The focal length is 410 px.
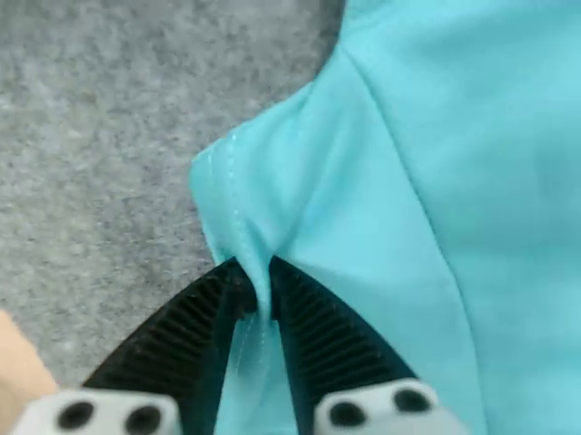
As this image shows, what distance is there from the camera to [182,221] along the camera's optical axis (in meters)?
0.118

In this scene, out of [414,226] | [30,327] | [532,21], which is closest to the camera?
[532,21]

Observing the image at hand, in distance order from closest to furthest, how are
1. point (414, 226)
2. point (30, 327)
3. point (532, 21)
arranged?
1. point (532, 21)
2. point (414, 226)
3. point (30, 327)

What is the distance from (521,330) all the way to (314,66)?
0.104m

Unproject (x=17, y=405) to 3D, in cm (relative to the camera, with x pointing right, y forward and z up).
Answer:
(-10.1, 15.5, -7.4)

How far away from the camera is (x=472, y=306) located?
0.128m

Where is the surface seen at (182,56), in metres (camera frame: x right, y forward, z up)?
(-0.024, 0.098, 0.037)

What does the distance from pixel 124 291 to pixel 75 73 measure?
0.216 ft

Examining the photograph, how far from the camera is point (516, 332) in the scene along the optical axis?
131 millimetres

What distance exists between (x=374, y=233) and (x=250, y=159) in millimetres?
41

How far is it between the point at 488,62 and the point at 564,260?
6.4cm

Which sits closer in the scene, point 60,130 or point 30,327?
point 60,130

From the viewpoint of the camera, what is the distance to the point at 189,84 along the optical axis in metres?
0.101

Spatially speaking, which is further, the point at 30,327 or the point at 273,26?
the point at 30,327

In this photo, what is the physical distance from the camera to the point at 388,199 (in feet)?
0.368

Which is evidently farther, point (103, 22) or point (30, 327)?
point (30, 327)

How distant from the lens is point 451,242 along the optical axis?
0.119m

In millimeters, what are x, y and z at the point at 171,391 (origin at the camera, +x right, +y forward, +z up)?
(-22, 80, -35)

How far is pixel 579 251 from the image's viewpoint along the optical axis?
11.7 cm

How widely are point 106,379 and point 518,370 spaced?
0.418 ft

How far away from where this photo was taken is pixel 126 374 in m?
0.083

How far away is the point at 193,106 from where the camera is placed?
103mm

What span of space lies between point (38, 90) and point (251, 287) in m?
0.074
